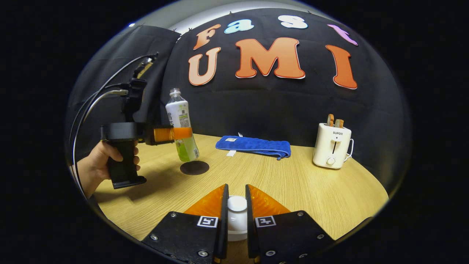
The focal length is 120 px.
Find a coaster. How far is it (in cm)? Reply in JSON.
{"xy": [194, 167], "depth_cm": 33.4}
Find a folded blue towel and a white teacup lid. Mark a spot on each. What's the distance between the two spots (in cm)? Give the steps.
Folded blue towel: at (253, 146), depth ≈ 48.1 cm
White teacup lid: at (237, 204), depth ≈ 10.4 cm
Offset across the image ≈ 7.7 cm
Depth offset = 48.1 − 10.4 = 37.7 cm
Total distance = √(offset across the image² + depth offset²) = √(7.7² + 37.7²) = 38.5 cm
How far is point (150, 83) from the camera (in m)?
0.677
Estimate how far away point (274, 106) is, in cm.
51.4
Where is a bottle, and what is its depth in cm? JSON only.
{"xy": [181, 121], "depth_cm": 24.1}
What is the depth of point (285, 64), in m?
0.414
